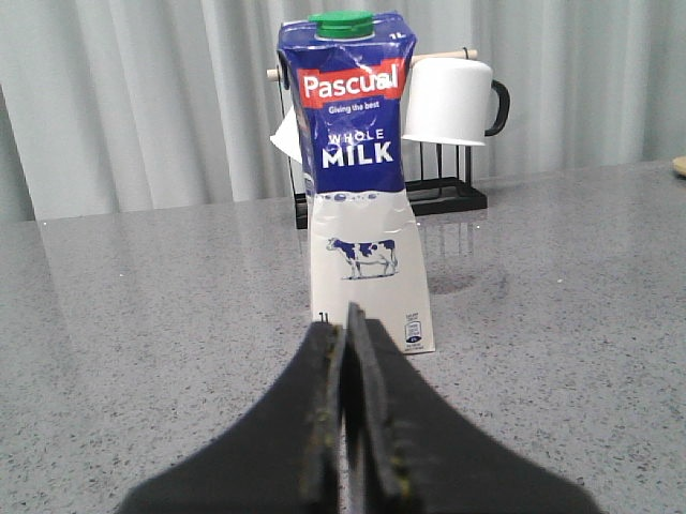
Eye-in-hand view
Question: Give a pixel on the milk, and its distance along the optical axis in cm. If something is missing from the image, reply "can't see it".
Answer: <359, 181>, 28 cm

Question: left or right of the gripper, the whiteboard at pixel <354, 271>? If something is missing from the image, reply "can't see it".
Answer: can't see it

